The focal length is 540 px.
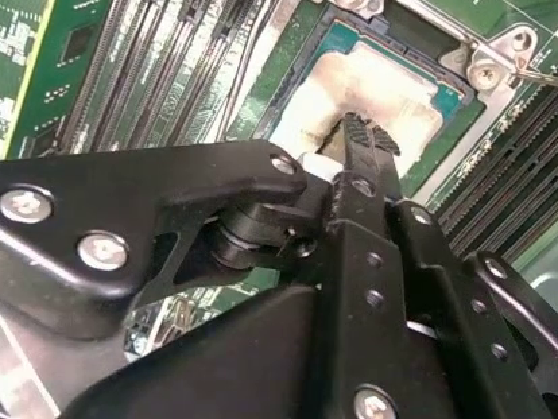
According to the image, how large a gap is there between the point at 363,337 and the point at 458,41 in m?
0.107

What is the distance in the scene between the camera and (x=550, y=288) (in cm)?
18.6

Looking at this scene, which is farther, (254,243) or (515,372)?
(254,243)

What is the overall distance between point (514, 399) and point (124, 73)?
13.3 centimetres

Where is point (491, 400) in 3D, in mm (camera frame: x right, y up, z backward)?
(29, -26, -73)

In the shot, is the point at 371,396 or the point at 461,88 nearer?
the point at 371,396

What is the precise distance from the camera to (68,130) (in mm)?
168

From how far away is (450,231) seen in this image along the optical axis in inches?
7.39

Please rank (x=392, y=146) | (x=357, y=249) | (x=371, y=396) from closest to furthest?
(x=371, y=396)
(x=357, y=249)
(x=392, y=146)

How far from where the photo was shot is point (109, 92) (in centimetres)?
16.2

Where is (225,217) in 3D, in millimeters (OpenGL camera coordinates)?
(-10, -2, -107)

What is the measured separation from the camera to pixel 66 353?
0.222 ft

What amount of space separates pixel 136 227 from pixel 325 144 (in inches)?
3.62

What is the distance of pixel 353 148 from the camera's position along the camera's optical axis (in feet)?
0.454

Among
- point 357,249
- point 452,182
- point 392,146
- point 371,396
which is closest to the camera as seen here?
point 371,396

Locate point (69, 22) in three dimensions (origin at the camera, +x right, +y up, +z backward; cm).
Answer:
(-5.0, 4.5, -12.9)

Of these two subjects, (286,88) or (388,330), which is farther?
(286,88)

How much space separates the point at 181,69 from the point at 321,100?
42 mm

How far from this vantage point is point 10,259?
0.216 feet

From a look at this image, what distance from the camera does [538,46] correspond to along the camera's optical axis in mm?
147

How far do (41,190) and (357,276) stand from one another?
4.7cm

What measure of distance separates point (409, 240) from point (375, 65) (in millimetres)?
58

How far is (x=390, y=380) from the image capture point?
0.067 m
